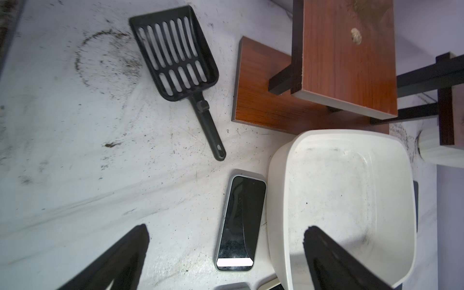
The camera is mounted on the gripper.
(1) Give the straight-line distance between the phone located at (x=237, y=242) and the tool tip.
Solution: 22.2 cm
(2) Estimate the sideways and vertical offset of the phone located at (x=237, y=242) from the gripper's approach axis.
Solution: 1.6 cm right; 18.7 cm down
